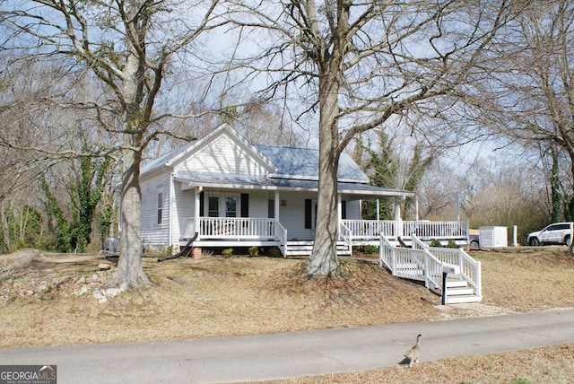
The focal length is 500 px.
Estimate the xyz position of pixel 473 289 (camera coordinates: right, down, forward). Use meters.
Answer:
(5.44, 2.84, 14.68)

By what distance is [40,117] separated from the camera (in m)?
12.2

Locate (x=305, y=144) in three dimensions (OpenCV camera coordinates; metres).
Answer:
(1.26, -3.23, 34.41)

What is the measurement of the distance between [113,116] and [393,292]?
9.57 m

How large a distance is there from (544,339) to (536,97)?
7432 mm

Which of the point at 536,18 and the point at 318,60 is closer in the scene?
the point at 318,60

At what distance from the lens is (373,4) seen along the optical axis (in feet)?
43.8

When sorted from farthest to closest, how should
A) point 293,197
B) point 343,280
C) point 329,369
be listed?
1. point 293,197
2. point 343,280
3. point 329,369

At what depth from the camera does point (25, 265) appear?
17.2m

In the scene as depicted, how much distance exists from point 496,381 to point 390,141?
103ft

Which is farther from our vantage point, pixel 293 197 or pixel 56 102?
pixel 293 197

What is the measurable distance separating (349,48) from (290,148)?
14.1 metres

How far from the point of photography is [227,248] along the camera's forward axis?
2189 cm

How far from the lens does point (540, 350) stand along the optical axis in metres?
8.63

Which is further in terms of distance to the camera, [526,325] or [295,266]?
[295,266]

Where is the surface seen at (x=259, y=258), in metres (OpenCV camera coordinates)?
(-1.07, 2.62, 19.72)

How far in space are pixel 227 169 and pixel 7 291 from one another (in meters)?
12.8

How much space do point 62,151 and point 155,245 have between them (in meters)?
12.5

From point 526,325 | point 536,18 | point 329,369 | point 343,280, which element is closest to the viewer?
point 329,369

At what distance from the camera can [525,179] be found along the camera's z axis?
162 feet

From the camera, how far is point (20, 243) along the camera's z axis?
2848 centimetres

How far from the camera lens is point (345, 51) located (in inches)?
569

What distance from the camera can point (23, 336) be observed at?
32.3 ft
